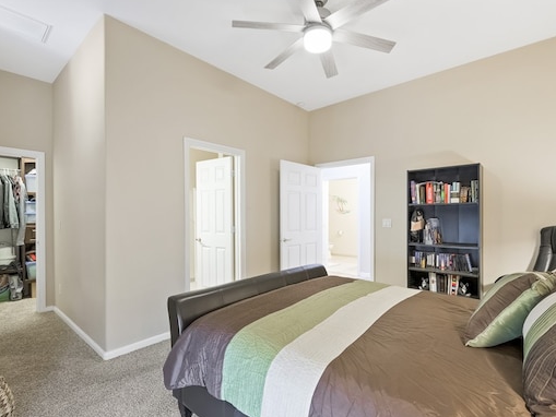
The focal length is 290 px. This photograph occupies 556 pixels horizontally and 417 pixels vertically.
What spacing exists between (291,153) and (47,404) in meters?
3.83

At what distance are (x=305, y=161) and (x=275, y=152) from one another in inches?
28.6

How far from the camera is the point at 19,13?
2.74 metres

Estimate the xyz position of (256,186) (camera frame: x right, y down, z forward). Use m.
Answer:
(-0.29, -0.30, 4.06)

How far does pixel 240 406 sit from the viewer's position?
4.21ft

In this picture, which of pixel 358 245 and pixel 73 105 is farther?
pixel 358 245

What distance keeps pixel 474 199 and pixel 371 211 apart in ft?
4.21

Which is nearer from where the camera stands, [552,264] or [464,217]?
[552,264]

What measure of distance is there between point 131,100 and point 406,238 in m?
3.40

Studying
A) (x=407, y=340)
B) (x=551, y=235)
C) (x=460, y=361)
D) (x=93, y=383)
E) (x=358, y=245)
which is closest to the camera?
(x=460, y=361)

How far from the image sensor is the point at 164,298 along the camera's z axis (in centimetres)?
304

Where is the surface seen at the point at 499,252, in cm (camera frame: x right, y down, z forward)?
(246, 49, 308)

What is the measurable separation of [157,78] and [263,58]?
1.16 m

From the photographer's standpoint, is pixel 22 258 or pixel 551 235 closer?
pixel 551 235

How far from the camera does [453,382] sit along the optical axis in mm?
964

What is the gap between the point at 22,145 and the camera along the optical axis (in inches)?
150

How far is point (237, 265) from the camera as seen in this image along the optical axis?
3876 mm

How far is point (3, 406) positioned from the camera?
164 centimetres

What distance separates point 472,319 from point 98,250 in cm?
295

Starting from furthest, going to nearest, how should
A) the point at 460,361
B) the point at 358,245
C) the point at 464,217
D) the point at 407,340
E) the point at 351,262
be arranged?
1. the point at 351,262
2. the point at 358,245
3. the point at 464,217
4. the point at 407,340
5. the point at 460,361

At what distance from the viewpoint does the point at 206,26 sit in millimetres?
2848

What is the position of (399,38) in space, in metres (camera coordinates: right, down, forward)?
(1.22, -1.70, 2.91)

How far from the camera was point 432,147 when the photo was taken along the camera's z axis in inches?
141
